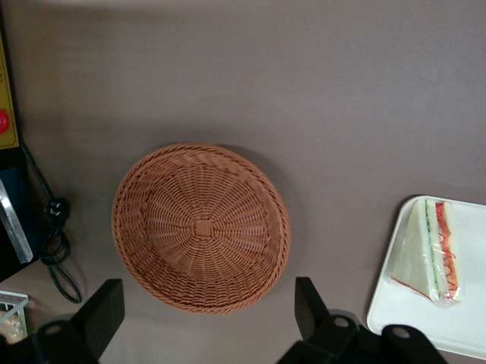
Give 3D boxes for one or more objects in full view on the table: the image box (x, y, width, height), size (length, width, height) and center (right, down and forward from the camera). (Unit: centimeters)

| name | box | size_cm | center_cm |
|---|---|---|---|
| brown wicker basket | [112, 143, 178, 171] | [28.2, 27.8, 5.6] | [-6.6, 7.7, 49.2] |

